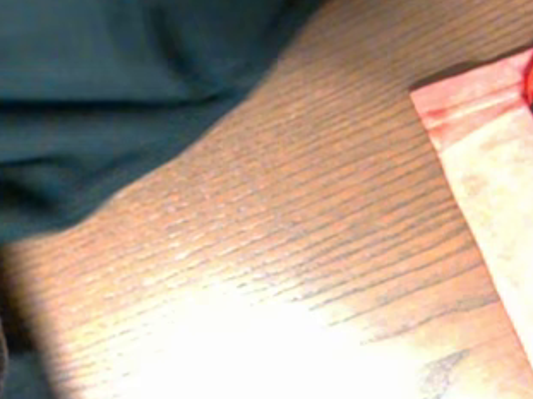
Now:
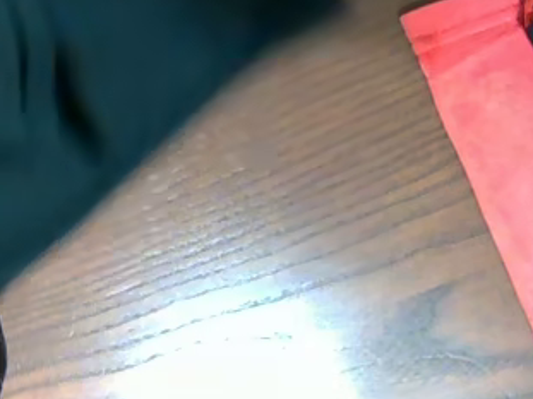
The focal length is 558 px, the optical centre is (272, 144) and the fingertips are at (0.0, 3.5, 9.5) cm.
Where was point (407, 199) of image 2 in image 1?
[419, 267]
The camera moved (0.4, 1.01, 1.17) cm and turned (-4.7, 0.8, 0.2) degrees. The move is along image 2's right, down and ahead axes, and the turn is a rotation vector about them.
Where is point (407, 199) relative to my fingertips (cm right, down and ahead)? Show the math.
Match in image 1: (419, 267)
Lens distortion: small
Without the rotation = (419, 267) rotated by (4.7, -0.8, -0.2) degrees = (409, 219)
Parallax in y = 219 - 199 = 20 px
Pixels from centre = 219 - 144 = 75 px
Depth = (focal length × move down - pixels from centre × move ahead) / parallax = (558 × 1.01 - 75 × 1.17) / 20 = (563.58 - 87.75) / 20 = 475.83 / 20 = 23.8 cm
Right of the camera = (x - centre x) × depth / focal length = (407 - 272) × 23.8 / 558 = 5.8 cm
Down from the camera = (y - centre y) × depth / focal length = (199 - 144) × 23.8 / 558 = 2.3 cm
Offset = (right, down, depth) - fingertips = (5.8, 2.3, 23.8) - (0.0, 3.5, 9.5) = (5.8, -1.2, 14.3) cm
If I closed now, would that point be between the fingertips? no
